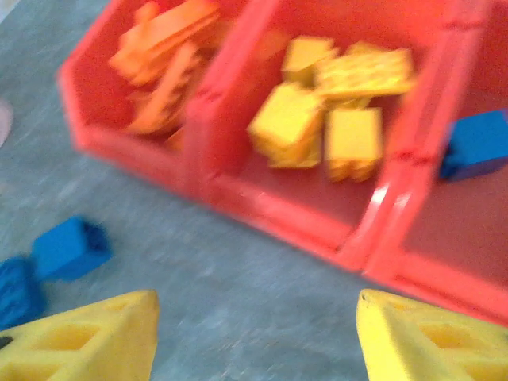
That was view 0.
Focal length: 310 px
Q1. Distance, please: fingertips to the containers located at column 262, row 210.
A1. Roughly 110 millimetres.

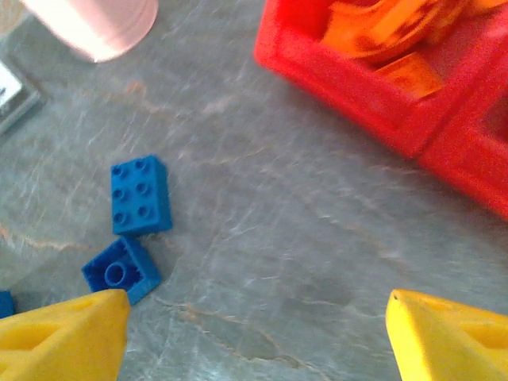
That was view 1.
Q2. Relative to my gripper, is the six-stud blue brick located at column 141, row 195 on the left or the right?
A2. Confirmed: left.

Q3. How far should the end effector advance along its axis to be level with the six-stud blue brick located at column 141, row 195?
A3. 104 millimetres forward.

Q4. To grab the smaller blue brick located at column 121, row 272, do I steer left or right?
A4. The answer is left.

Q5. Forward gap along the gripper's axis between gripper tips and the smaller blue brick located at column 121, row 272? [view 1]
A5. The smaller blue brick located at column 121, row 272 is 79 millimetres ahead.

